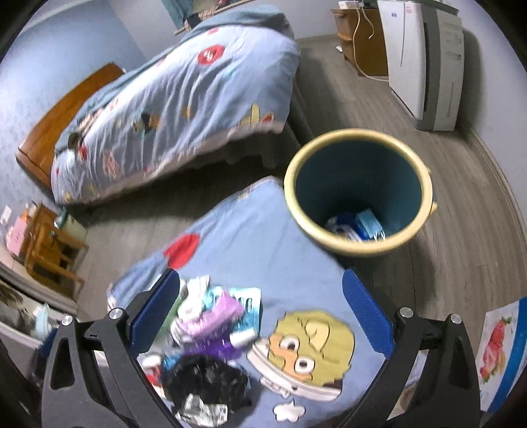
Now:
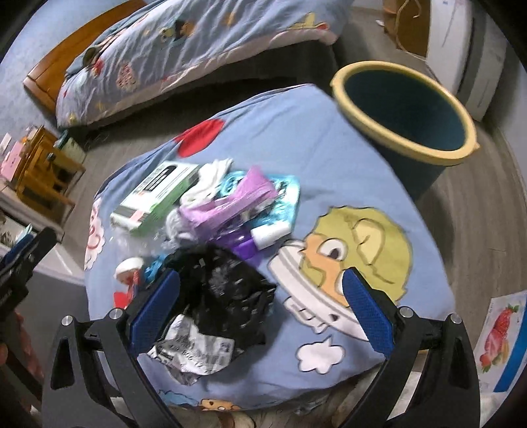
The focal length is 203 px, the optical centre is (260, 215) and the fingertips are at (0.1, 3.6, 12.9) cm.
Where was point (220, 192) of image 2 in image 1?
[205, 305]
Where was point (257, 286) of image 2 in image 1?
[235, 376]
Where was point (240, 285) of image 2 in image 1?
[225, 376]
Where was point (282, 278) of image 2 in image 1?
[256, 364]
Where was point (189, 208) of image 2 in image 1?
[184, 321]
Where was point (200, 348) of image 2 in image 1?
[206, 411]
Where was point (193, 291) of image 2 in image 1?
[196, 382]
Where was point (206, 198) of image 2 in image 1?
[195, 310]
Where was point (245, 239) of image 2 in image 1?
[226, 343]
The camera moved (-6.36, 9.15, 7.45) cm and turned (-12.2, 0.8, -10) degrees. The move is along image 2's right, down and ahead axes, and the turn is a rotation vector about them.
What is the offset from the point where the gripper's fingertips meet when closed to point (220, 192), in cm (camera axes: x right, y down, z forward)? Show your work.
Match in image 1: (205, 305)
Lens distortion: too large to triangulate
Depth: about 24.3 cm
Right of the camera = (x - centre x) * depth / focal length = (220 - 260) * 24.3 / 203 = -4.8 cm
Down from the camera = (y - centre y) * depth / focal length = (192 - 215) * 24.3 / 203 = -2.8 cm
From the fingertips = (right, down, depth) - fingertips = (-4.8, -2.8, 24.3) - (0.1, 3.6, 12.9) = (-4.9, -6.4, 11.4) cm
Is that point where the fingertips would close? no
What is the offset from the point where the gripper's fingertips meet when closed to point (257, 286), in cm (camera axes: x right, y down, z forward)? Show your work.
Match in image 1: (235, 376)
Lens distortion: too large to triangulate
Depth: about 15.8 cm
Right of the camera: about -0.3 cm
Down from the camera: about 5.8 cm
From the fingertips = (right, down, depth) - fingertips = (-0.3, 5.8, 15.8) - (0.1, 3.6, 12.9) = (-0.4, 2.2, 2.9) cm
Is that point where the fingertips would close? no
